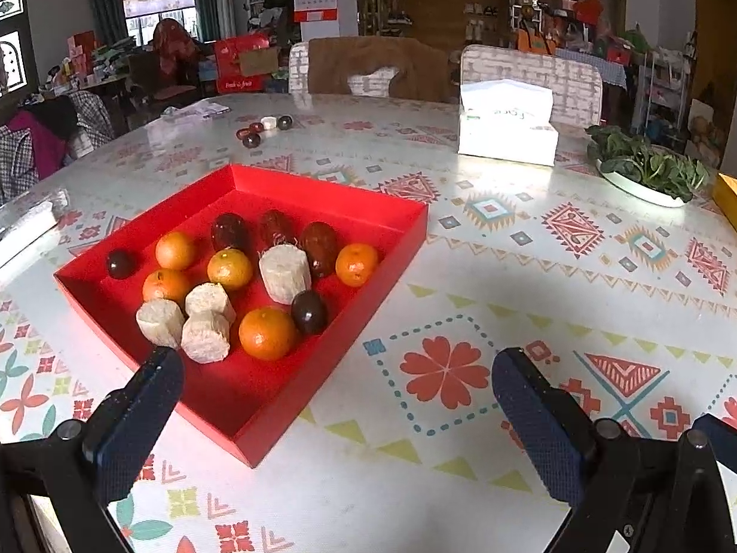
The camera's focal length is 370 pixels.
Query: Would the oval fruit @ <268, 334> make it through a 0.74 inches-wide passage?
Result: No.
Query: What distance separates the oval fruit @ <268, 334> from the tissue box @ <501, 137>? A rough figure will do.
Result: ~15 inches.
Query: Give me the direct distance from the red tray @ <242, 402> to the green plant @ <630, 153>. A rough figure will do.
Result: ~21 inches.
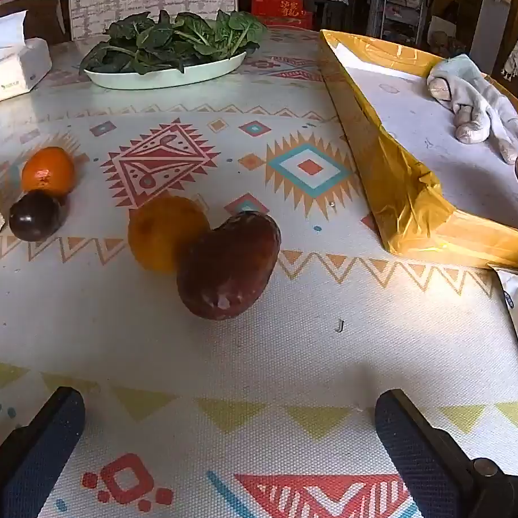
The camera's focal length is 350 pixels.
Query: Would the dark fruit @ <227, 268> make it through a 1.8 inches-wide passage?
Result: Yes.
Query: What distance separates the yellow box @ <419, 224> from the dark fruit @ <227, 268>? A rough figure will do.
Result: ~3 inches.
